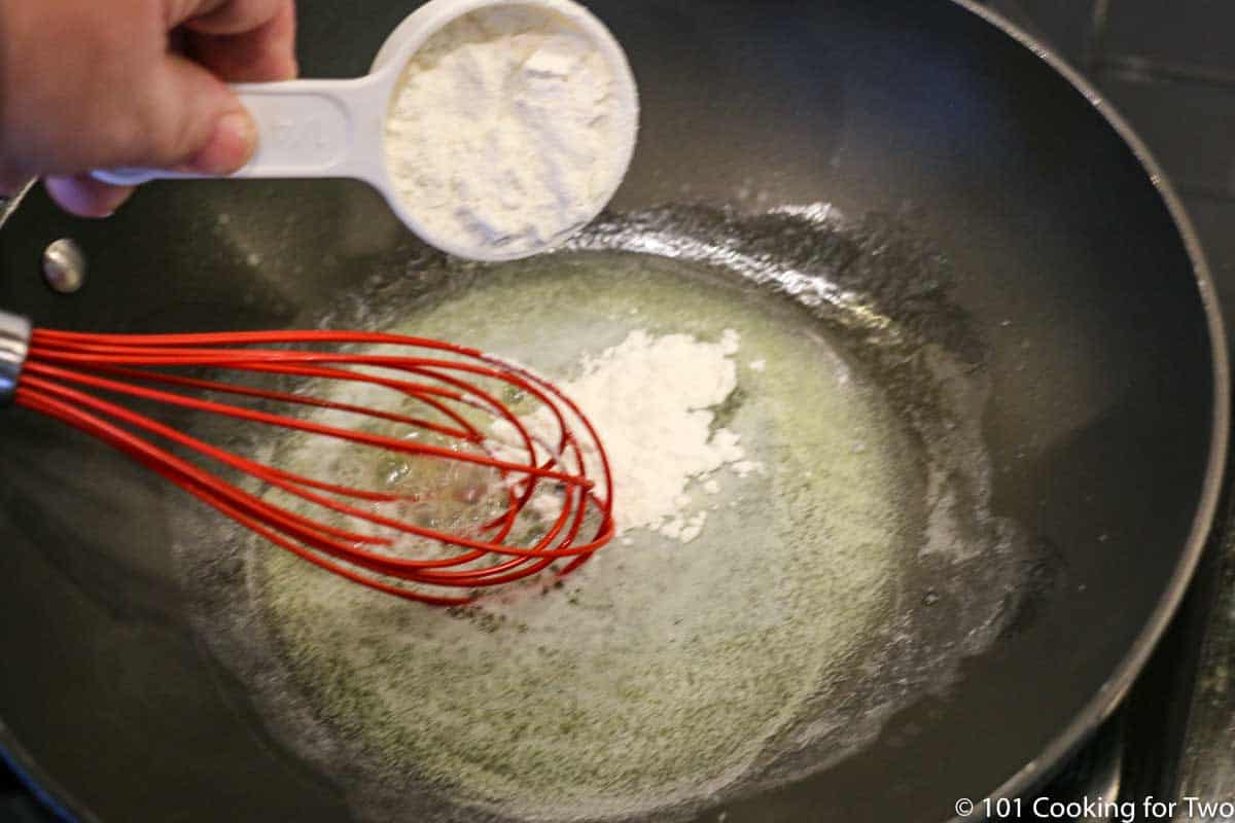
Operator: Please report the distance between the lens and the whisk wire at pixel (342, 502). Answer in millimetres.
Robot: 430 mm
Operator: In person, which is bigger, the measuring cup handle at pixel (303, 132) or the whisk wire at pixel (342, 502)?
Robot: The whisk wire
Operator: gripper aperture needed for the pile of white flour at pixel (657, 426)? Answer in millimetres.
Robot: 53 mm
Operator: How wide does the hand have to open to take the measuring cup handle at pixel (303, 132)? Answer in millimetres.
Robot: 21 mm
